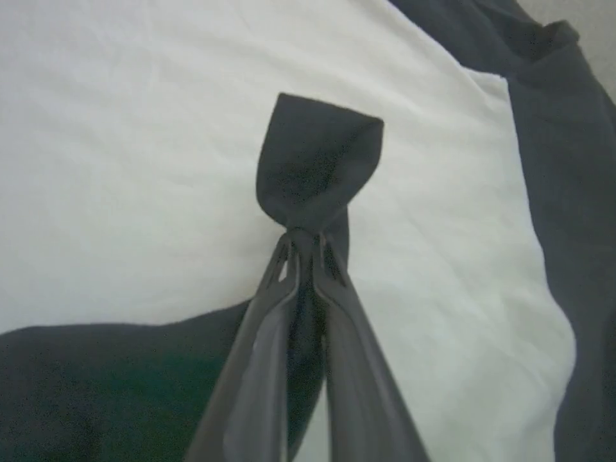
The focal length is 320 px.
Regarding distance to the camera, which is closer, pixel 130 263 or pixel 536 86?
pixel 130 263

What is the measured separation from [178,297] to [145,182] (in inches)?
2.14

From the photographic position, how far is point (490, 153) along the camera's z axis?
0.528 feet

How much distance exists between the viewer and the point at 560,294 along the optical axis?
0.147m

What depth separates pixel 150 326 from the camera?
0.123 m

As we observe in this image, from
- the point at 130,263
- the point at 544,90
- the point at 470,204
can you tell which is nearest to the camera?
the point at 130,263

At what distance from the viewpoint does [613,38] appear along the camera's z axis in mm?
202

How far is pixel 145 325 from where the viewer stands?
12.2 centimetres

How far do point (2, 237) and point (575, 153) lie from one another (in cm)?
27.5

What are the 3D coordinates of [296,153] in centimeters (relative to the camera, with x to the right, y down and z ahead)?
(-0.4, -3.0, 12.0)

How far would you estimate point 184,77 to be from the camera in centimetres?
15.8

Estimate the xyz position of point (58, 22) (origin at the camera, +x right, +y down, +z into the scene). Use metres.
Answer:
(-0.143, -0.119, 0.163)

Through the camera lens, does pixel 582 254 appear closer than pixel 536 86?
Yes

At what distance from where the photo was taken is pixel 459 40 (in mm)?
183

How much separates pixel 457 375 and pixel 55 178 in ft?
0.617

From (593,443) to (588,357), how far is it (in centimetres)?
3.5

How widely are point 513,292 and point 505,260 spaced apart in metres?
0.015

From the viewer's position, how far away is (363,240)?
0.141 m

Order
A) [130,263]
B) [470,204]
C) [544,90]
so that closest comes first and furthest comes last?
[130,263] → [470,204] → [544,90]

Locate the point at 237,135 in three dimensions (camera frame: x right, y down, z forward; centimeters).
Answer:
(-3.5, -4.7, 15.0)

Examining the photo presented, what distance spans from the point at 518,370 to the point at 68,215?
19.8 cm

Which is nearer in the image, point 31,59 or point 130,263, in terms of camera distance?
point 130,263

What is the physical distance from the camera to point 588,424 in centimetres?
13.3
